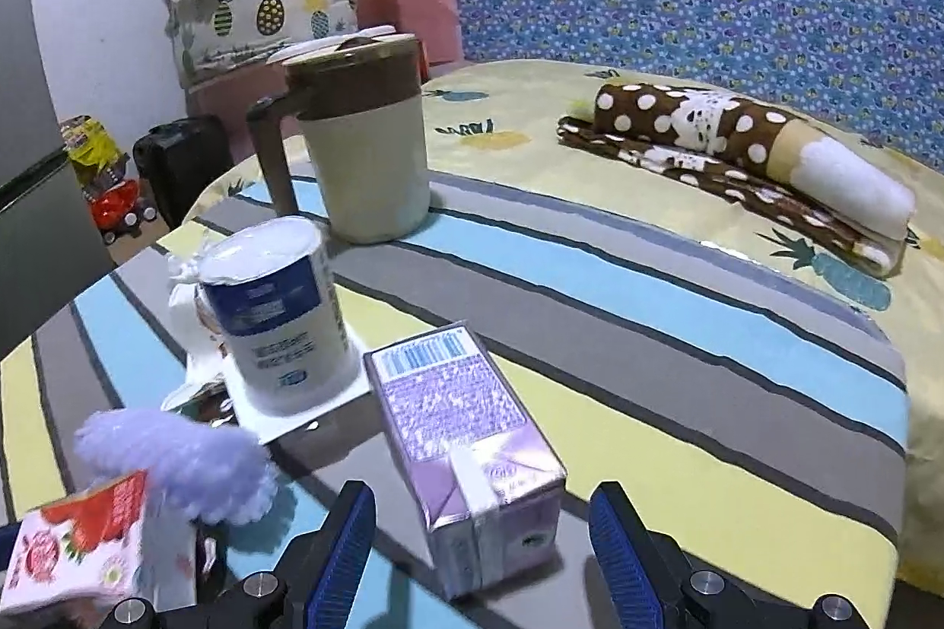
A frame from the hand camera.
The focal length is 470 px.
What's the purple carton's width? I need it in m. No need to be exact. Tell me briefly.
About 0.04 m.
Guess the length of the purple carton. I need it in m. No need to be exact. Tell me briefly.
Roughly 0.08 m at its longest.
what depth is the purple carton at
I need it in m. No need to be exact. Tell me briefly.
Estimated at 0.11 m.
